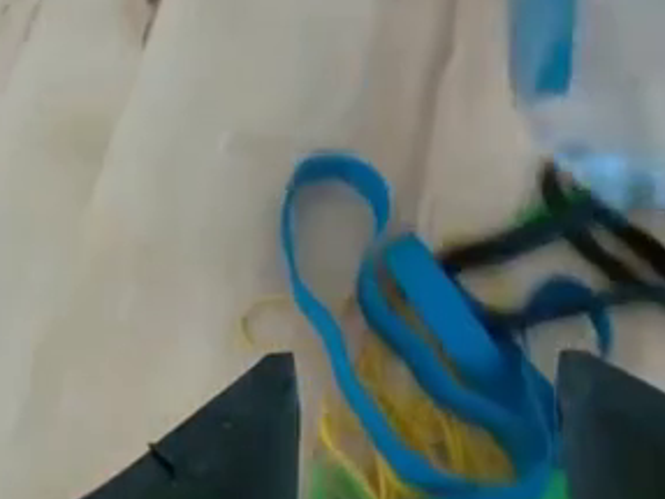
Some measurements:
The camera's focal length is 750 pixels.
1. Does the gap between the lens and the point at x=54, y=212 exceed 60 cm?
no
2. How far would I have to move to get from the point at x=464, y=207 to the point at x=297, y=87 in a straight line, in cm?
The distance from the point at x=464, y=207 to the point at x=297, y=87 is 8.7 cm.
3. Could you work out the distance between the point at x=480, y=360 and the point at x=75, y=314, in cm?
The 3D distance between the point at x=480, y=360 and the point at x=75, y=314 comes to 14.5 cm.
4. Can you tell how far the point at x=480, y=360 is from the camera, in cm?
The distance between the lens and the point at x=480, y=360 is 27.4 cm.
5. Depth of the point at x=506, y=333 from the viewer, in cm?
The image puts the point at x=506, y=333 at a depth of 29.0 cm.
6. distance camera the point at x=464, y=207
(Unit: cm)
The z-distance from the camera to the point at x=464, y=207 is 31.9 cm.
